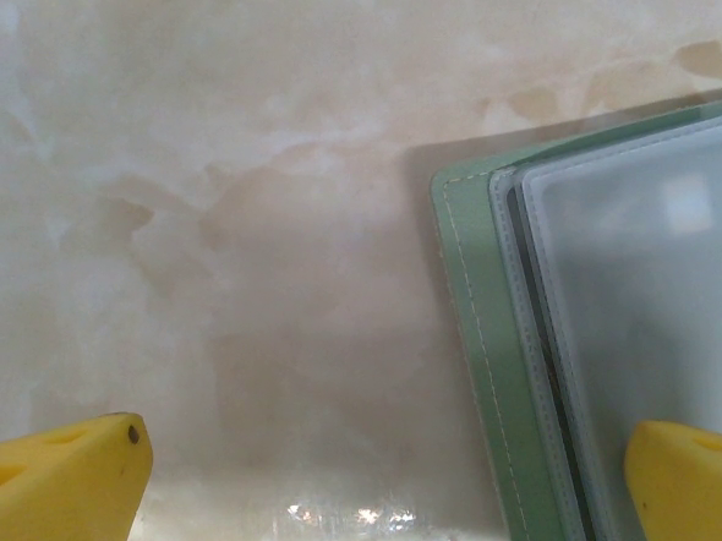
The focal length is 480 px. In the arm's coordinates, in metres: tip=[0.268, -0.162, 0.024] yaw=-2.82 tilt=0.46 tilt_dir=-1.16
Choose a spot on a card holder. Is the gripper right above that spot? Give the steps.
Card holder: pixel (488, 373)
Spot straight below the gripper: (390, 418)
Gap right in the picture ~ 0.022 m
Gap up in the picture ~ 0.011 m
Picture right, in the arm's axes = (cos(yaw), sin(yaw)) = (cos(-2.82), sin(-2.82)) = (-0.949, -0.316)
Picture up, in the arm's axes = (-sin(yaw), cos(yaw)) = (0.316, -0.949)
Move = gap right * picture right + gap up * picture up = 0.022 * (-0.949, -0.316) + 0.011 * (0.316, -0.949) = (-0.017, -0.017) m
New position = tip + move = (0.268, -0.162) + (-0.017, -0.017) = (0.251, -0.179) m
Length of the move = sqrt((-0.017)**2 + (-0.017)**2) = 0.024 m
Lined up (within 0.02 m)? 0.024 >= 0.02, so no
